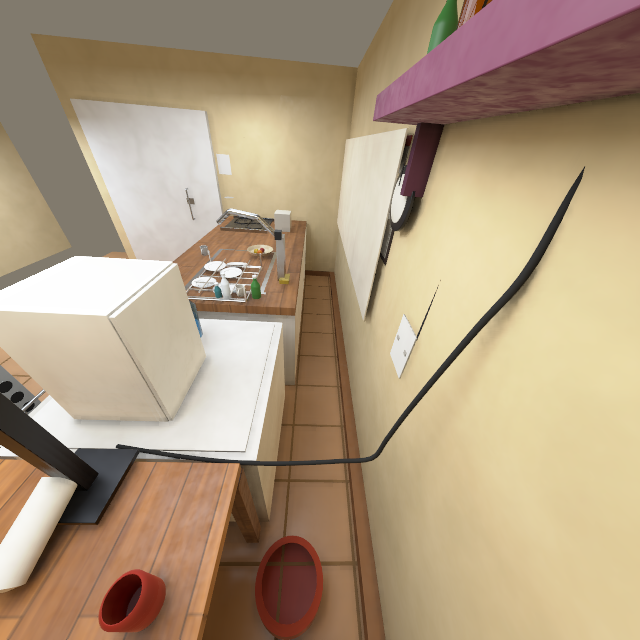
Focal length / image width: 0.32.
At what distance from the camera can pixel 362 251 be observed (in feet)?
5.684

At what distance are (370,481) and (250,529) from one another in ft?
2.294

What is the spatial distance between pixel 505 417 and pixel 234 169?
12.734 feet

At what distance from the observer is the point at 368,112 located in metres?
1.968

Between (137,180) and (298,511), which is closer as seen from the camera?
(298,511)

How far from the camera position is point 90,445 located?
0.919 metres

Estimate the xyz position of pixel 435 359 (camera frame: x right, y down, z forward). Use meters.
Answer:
(0.379, 0.129, 0.766)

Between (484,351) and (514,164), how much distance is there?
1.350ft

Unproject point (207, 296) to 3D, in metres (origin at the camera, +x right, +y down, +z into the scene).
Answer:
(-0.836, -0.175, 1.736)

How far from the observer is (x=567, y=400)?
37.6 cm

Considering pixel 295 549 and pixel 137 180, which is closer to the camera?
pixel 295 549

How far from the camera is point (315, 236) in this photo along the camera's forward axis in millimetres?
3774

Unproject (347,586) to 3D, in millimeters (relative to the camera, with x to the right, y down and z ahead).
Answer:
(146, 1417, 1244)

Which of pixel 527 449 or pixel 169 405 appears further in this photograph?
pixel 169 405

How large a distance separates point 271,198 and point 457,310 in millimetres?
3464

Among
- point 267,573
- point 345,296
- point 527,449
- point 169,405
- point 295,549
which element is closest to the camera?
point 527,449

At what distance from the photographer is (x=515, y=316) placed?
1.569 feet

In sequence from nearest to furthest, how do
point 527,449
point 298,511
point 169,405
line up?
point 527,449 < point 169,405 < point 298,511

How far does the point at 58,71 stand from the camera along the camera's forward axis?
8.664 ft

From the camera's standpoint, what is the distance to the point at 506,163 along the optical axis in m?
0.520

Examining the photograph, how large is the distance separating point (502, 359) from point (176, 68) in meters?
4.140

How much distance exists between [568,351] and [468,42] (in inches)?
18.92

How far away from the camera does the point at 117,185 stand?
3.254 metres
